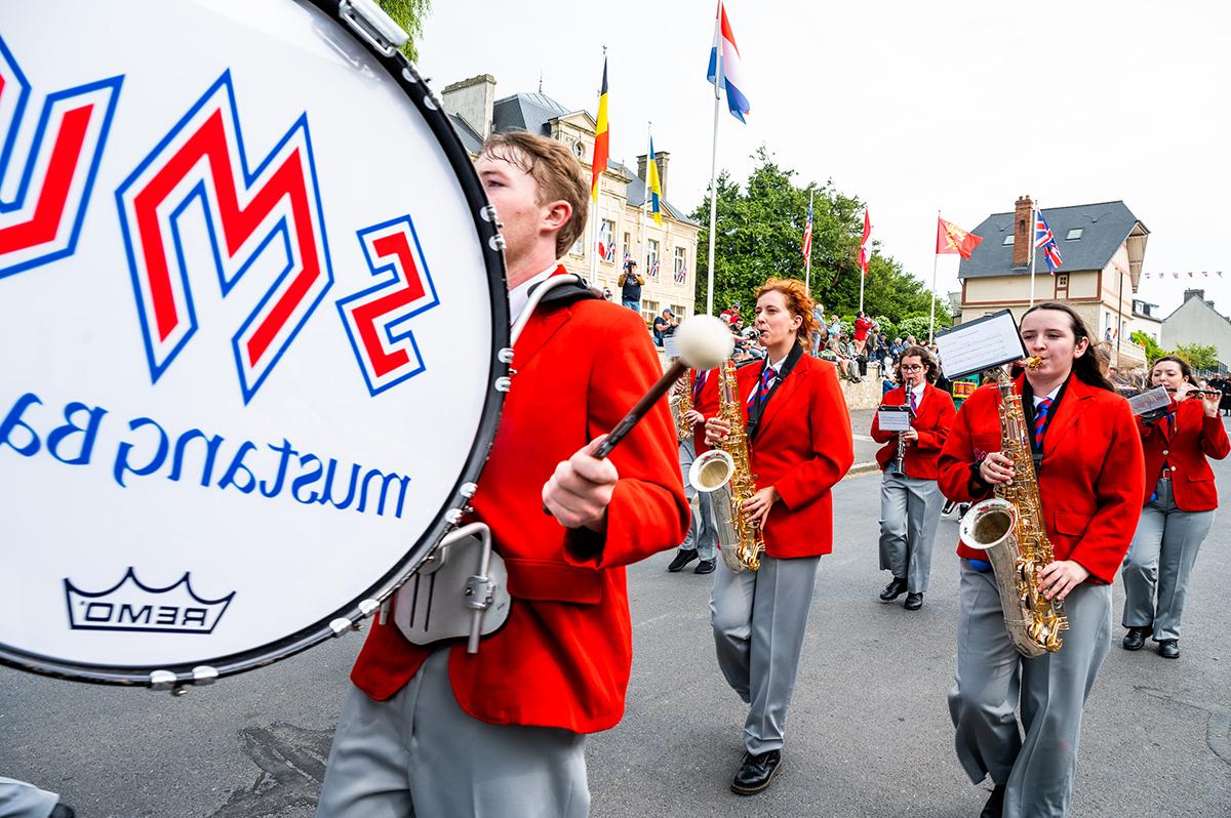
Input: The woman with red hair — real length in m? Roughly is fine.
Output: 1.7
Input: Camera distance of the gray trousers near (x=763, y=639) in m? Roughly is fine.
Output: 3.6
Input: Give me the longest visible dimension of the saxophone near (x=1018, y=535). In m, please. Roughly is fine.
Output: 0.8
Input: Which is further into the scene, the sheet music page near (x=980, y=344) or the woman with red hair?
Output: woman with red hair
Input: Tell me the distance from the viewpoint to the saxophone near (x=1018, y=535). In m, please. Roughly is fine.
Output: 3.1
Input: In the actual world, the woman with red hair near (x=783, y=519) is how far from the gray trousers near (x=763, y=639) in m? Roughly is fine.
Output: 0.4
